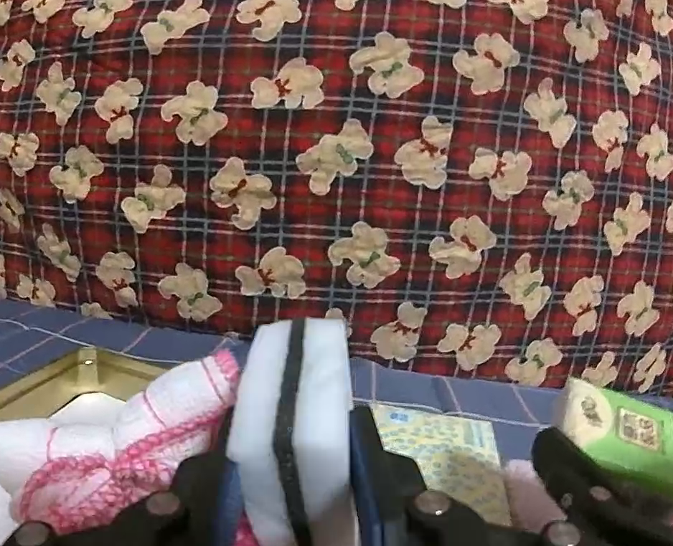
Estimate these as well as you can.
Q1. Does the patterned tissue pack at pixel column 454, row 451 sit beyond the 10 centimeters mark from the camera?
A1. yep

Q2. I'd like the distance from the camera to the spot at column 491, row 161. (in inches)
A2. approximately 17.6 inches

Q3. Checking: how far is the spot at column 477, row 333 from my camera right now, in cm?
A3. approximately 49.8 centimeters

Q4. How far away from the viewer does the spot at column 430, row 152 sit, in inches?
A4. approximately 17.4 inches

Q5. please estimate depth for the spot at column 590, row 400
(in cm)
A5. approximately 15.2 centimeters

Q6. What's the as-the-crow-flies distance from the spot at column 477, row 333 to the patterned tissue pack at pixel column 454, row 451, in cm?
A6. approximately 28.5 centimeters

